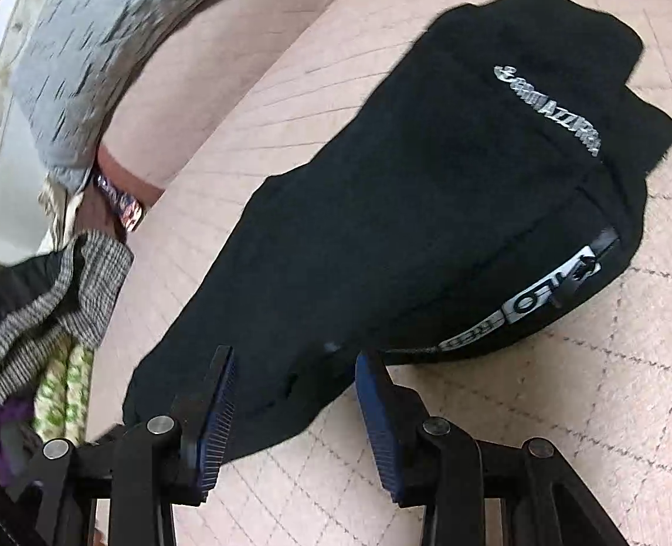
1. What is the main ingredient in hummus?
Chickpeas
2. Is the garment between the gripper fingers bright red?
No, the garment is black.
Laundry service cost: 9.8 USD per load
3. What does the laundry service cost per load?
It costs 9.8 USD per load.
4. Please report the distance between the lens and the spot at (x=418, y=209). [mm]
177
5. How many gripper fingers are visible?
Two gripper fingers are visible.
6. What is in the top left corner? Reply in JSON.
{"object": "grey fabric"}
